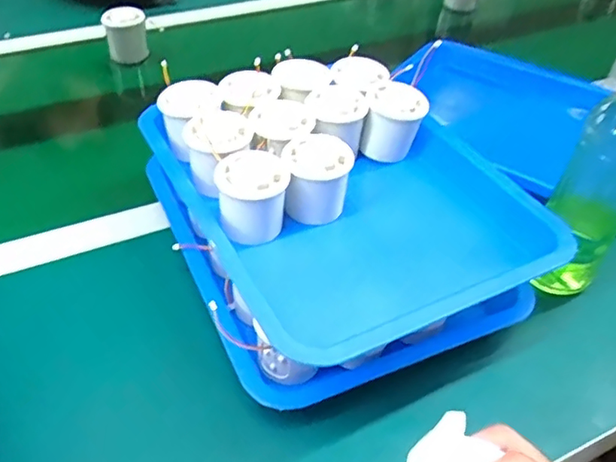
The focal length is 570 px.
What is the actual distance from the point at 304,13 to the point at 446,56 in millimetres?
417

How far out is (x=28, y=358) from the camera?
487 mm

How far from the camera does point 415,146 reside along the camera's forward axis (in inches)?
22.19

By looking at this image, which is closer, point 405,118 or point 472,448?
point 472,448

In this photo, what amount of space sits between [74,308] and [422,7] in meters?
0.83

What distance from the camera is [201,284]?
0.48 meters

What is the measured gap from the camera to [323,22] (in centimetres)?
115.3

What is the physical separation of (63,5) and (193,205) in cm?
72.5

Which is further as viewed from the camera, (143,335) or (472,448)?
(143,335)

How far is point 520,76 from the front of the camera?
815 mm

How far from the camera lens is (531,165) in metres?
0.95

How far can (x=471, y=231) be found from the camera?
0.51 m

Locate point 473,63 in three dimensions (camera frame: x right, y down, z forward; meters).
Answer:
(0.233, -0.236, 0.824)

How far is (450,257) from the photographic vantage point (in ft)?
1.67

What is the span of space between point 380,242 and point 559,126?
46.2cm

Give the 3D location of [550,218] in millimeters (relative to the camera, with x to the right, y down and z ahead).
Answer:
(195, -10, 471)

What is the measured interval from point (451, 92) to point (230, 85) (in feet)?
1.54

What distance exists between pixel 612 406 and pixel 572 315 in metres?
0.10

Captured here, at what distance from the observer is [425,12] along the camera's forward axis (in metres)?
1.06

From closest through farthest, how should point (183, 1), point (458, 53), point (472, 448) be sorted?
1. point (472, 448)
2. point (458, 53)
3. point (183, 1)

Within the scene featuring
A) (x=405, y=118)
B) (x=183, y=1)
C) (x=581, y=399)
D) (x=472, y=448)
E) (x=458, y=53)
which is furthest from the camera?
(x=183, y=1)

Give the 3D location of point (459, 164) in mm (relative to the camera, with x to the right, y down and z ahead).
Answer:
(137, -60, 525)
